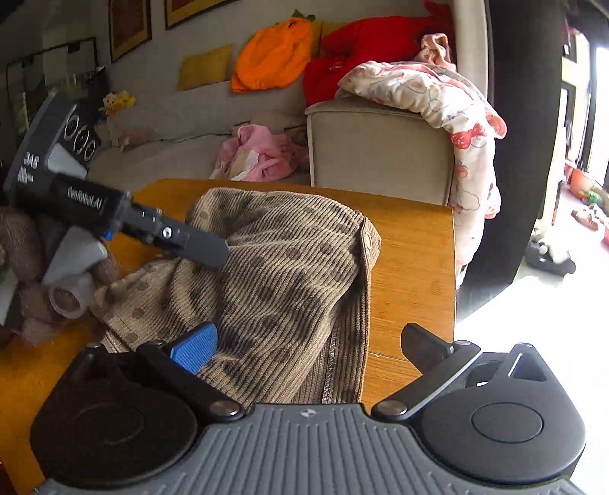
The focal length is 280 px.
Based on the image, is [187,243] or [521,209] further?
[521,209]

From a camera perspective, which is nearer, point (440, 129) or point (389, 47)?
point (440, 129)

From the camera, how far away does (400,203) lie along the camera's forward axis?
1.228 ft

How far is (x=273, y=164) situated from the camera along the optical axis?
58.0 cm

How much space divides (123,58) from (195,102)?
1.292 metres

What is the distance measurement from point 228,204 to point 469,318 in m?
0.874

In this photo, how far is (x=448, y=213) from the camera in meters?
0.348

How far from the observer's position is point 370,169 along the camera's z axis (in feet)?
1.387

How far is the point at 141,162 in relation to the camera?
3.213 feet

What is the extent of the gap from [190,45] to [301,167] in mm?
1431

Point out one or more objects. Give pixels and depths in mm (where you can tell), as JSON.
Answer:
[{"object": "brown ribbed corduroy garment", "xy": [289, 274], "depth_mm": 155}, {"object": "stitched hem", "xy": [331, 366]}, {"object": "sofa", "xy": [381, 152], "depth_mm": 399}, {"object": "wooden bench", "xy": [411, 244], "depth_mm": 294}]

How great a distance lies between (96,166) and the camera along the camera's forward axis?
1.171m

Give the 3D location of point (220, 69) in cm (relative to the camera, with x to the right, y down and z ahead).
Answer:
(-47.1, -100.8, 121.8)

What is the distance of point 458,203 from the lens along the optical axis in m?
0.373

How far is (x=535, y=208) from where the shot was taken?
2.384 ft

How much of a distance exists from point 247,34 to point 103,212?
60.51 inches

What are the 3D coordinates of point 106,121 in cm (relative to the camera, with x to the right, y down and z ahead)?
(-162.7, -110.8, 166.0)

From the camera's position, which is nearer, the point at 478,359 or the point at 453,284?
the point at 478,359
